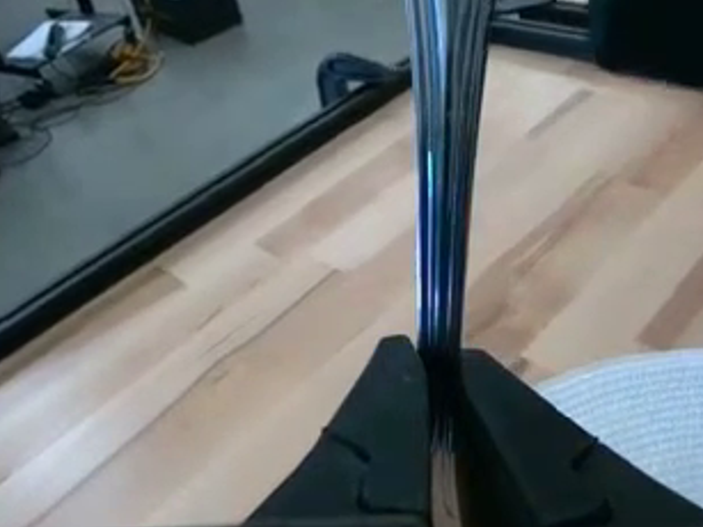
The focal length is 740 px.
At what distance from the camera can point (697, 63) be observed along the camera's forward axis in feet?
0.26

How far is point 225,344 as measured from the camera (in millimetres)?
459

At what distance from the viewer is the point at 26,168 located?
8.699 feet

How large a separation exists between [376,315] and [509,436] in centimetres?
37.6

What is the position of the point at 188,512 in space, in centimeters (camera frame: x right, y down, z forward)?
(-8.0, 12.2, 37.0)

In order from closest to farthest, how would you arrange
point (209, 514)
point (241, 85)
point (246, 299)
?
point (209, 514), point (246, 299), point (241, 85)

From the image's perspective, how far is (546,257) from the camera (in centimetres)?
45.9

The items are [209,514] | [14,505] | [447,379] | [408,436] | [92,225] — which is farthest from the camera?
[92,225]

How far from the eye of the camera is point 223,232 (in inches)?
21.82

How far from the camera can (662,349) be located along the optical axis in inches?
15.17

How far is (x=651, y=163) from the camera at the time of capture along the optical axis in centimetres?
51.2

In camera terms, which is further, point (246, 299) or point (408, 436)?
point (246, 299)

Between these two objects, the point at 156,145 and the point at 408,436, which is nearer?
the point at 408,436

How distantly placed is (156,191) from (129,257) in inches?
73.88

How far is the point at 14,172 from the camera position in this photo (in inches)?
103.74

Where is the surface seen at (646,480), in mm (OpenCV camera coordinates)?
(27, 20, 67)

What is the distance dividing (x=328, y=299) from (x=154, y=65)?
9.694ft

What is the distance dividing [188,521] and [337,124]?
369 mm

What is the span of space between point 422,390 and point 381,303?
1.212 ft

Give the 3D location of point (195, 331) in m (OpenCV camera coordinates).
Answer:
(-0.098, 0.043, 0.474)

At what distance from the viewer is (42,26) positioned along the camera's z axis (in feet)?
10.71

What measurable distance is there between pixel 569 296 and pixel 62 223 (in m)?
2.14

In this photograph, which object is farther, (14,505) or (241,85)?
(241,85)
